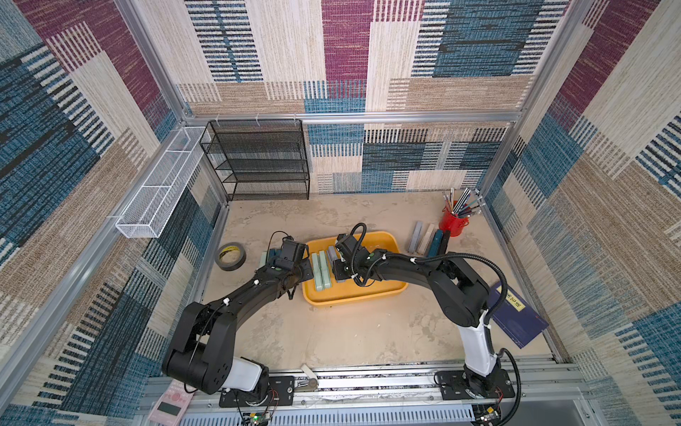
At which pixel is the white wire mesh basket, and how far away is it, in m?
(148, 212), 0.721 m
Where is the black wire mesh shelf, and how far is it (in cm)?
(251, 159), 111.0 cm
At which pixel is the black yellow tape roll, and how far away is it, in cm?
(230, 257), 103.1 cm
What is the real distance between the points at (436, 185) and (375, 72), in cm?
59.8
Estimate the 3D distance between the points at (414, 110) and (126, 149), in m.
0.89
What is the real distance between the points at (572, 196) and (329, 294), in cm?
79.0
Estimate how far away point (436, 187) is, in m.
1.26
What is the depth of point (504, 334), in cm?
84.5
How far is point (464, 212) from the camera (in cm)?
104.3
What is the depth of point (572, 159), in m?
0.77
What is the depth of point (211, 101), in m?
0.91
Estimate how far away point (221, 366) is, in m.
0.44
